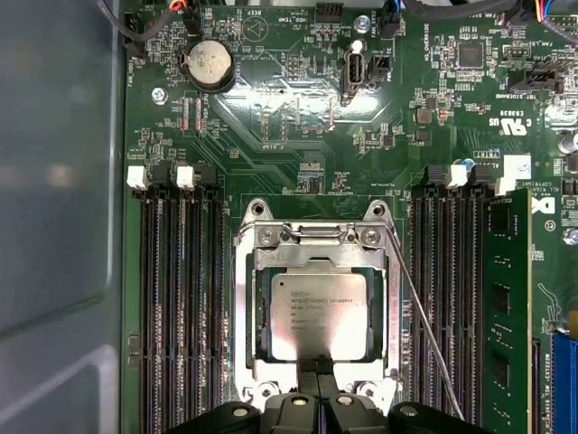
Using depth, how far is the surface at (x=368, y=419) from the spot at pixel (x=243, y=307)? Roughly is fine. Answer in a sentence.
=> It's about 3 inches.
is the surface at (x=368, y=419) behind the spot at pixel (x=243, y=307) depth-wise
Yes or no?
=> no
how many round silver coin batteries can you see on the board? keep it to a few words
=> just one
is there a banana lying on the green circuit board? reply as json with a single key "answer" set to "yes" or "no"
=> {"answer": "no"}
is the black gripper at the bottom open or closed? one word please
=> closed
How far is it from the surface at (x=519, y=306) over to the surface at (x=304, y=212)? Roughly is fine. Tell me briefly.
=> Just about 4 inches.
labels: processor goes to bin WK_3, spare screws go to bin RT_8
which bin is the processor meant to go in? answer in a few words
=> bin WK_3
